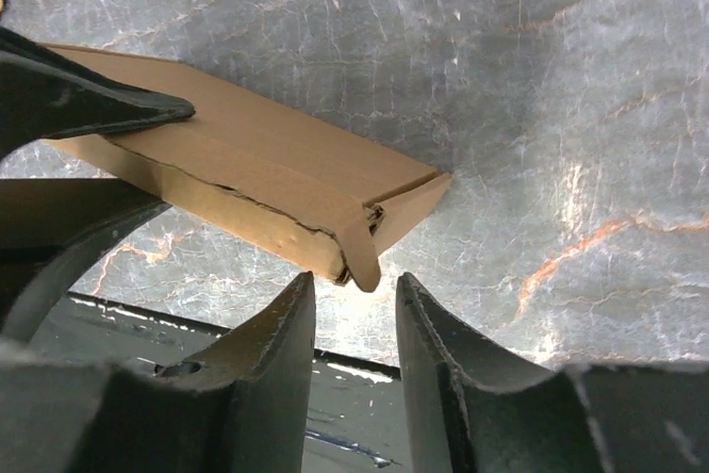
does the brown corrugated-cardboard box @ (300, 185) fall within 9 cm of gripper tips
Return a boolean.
true
